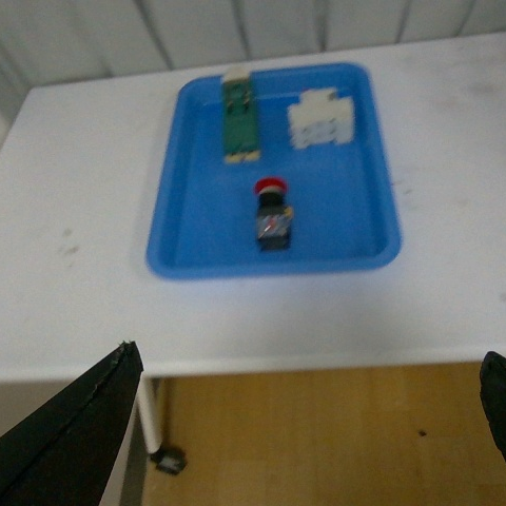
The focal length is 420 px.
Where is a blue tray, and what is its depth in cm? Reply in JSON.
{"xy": [344, 226], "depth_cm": 46.1}
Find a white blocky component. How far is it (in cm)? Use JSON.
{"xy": [323, 118], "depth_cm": 50.5}
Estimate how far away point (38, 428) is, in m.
0.07
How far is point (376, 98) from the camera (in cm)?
56.6
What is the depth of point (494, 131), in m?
0.50
